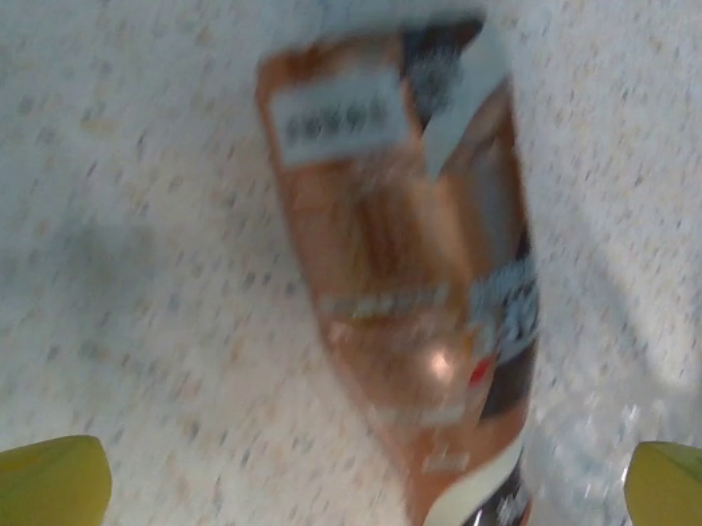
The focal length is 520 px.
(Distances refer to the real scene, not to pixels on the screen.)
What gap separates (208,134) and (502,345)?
0.309 ft

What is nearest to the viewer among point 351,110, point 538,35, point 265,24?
point 351,110

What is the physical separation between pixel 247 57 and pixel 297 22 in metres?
0.02

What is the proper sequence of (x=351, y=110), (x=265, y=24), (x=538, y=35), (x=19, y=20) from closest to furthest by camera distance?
(x=351, y=110) < (x=19, y=20) < (x=265, y=24) < (x=538, y=35)

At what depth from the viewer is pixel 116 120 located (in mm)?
133

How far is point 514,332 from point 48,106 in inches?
4.82

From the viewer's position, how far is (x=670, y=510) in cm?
7.9

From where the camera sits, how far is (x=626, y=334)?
21.8 centimetres

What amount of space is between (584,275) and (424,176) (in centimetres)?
13.4

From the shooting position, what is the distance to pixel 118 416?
13.3cm

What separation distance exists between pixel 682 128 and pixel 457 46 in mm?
189

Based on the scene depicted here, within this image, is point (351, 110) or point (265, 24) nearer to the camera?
point (351, 110)

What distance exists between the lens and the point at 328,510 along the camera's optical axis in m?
0.16

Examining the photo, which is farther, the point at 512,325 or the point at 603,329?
the point at 603,329

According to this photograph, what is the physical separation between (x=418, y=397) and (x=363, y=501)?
0.06 meters

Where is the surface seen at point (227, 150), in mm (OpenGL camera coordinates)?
(-34, 31, -146)

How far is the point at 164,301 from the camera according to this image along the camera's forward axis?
13.8cm

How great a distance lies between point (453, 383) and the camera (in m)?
0.12

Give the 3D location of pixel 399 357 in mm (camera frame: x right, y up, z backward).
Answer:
(11, -21, -114)

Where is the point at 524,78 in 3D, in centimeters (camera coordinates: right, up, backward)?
(6.4, 6.9, -19.4)

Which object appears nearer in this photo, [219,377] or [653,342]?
[219,377]

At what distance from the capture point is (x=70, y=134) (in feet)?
0.42

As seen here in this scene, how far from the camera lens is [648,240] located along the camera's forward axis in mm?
225
